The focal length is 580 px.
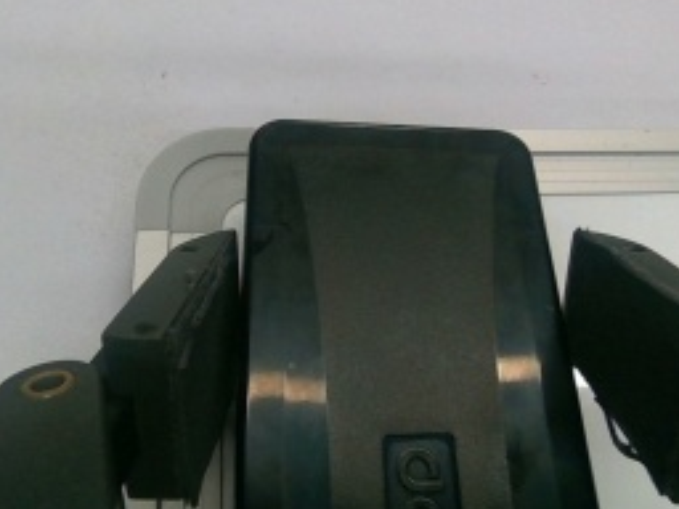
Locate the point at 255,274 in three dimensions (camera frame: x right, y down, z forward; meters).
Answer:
(-0.011, 0.003, 0.076)

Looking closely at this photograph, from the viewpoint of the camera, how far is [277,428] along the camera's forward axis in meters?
0.068

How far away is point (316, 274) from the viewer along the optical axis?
0.253 ft

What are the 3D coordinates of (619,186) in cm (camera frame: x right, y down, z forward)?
(6.5, -1.6, 13.2)

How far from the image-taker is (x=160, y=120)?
14.1 centimetres

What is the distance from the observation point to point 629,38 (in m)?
0.169

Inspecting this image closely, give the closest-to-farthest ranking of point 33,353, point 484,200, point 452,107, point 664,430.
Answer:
point 664,430 → point 484,200 → point 33,353 → point 452,107

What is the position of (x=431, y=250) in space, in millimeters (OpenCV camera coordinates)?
(13, -1, 80)

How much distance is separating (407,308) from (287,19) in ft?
0.371

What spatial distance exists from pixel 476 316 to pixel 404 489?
0.024 meters

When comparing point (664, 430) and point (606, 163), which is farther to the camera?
point (606, 163)

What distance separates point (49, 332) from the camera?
0.384 ft

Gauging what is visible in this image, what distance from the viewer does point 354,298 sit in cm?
7.6

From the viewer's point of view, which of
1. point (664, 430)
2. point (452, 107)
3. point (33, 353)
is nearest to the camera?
point (664, 430)

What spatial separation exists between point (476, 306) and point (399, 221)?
0.053 feet

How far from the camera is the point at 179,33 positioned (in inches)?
6.06

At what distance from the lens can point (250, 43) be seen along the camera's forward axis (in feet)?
0.507

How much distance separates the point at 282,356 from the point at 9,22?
0.133 m

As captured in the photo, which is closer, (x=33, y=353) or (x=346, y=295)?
(x=346, y=295)

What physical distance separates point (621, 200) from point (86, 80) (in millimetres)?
133

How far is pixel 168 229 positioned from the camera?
0.116 meters

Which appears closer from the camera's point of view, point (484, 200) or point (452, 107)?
point (484, 200)

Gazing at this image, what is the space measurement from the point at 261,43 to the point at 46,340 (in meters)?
0.092
